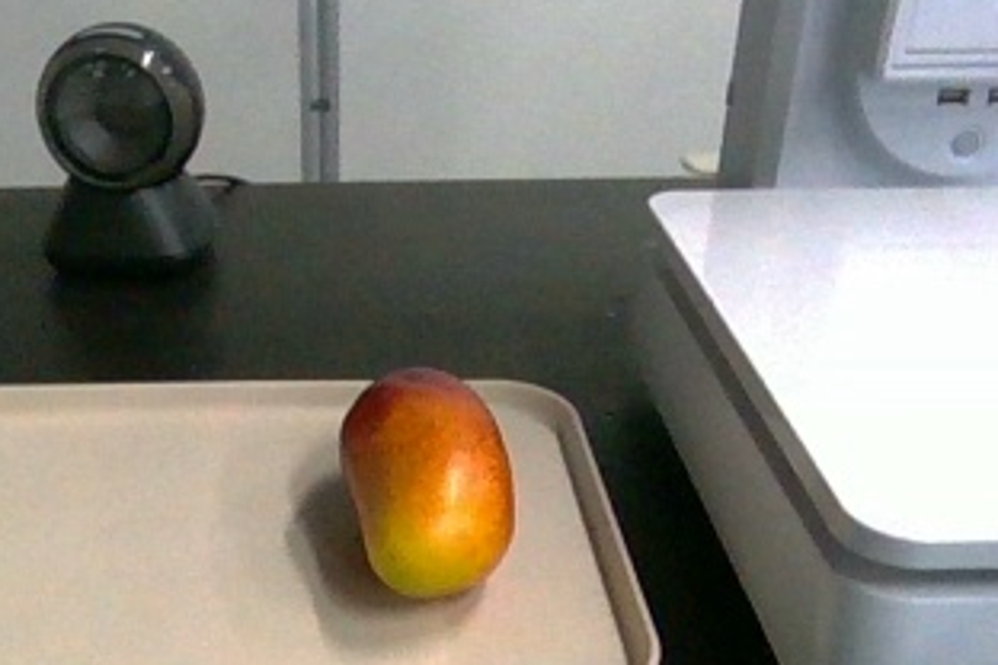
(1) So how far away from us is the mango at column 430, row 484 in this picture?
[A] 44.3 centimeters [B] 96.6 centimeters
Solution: A
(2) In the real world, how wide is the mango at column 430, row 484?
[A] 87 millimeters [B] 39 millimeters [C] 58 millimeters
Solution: C
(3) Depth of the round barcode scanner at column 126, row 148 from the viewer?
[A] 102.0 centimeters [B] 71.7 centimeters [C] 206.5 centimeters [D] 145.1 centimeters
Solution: B
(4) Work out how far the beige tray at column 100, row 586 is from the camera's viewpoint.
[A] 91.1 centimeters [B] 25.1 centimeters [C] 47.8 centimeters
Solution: C
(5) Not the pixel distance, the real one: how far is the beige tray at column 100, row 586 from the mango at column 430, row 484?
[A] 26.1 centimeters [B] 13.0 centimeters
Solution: B
